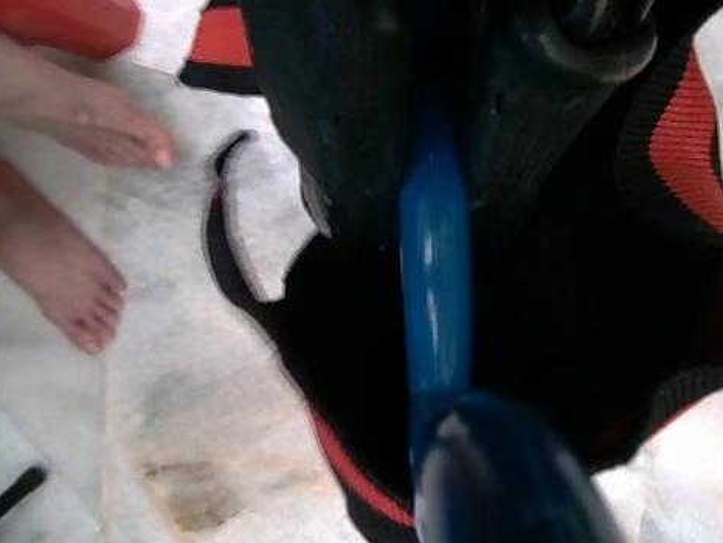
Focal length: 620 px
Question: For this image, determine the depth of pixel (11, 275). (Unit: meters) Just the number.
Answer: 0.645

Question: distance from camera to pixel (239, 520)? (Unit: meters) Just the number.
Answer: 0.736

Question: Does the camera see pixel (577, 520) from a shorter distance than pixel (38, 408)?
Answer: Yes

